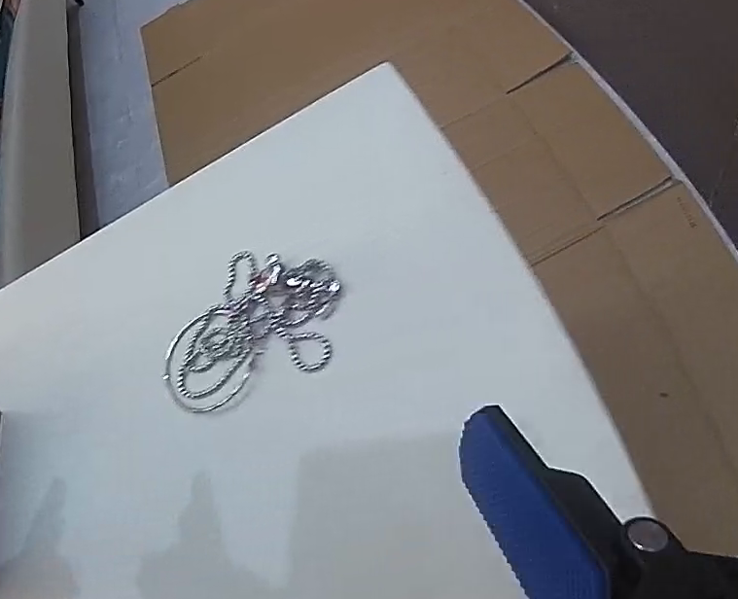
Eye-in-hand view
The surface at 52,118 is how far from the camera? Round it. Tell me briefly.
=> From where the picture was taken, the surface at 52,118 is about 89 cm away.
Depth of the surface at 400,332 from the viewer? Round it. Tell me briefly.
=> The z-distance from the camera to the surface at 400,332 is 25 cm.
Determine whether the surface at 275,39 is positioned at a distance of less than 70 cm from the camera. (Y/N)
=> N
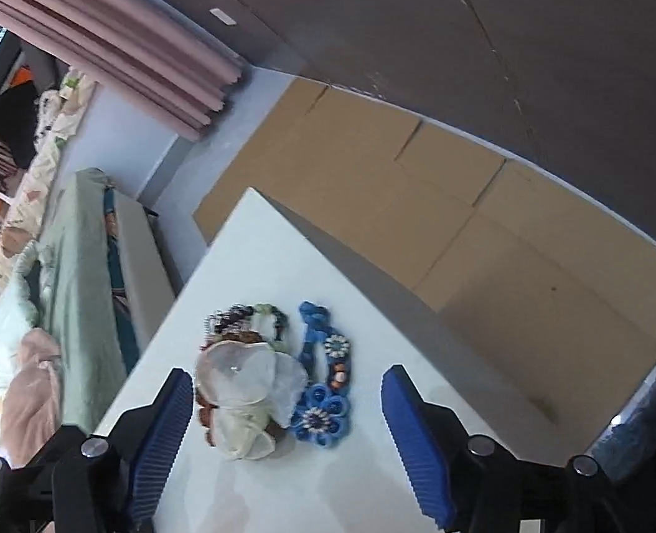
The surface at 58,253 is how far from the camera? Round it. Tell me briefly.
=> From where the picture was taken, the surface at 58,253 is about 98 cm away.
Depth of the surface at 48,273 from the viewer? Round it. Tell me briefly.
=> The z-distance from the camera to the surface at 48,273 is 91 cm.
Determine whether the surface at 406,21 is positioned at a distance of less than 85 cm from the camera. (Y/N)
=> Y
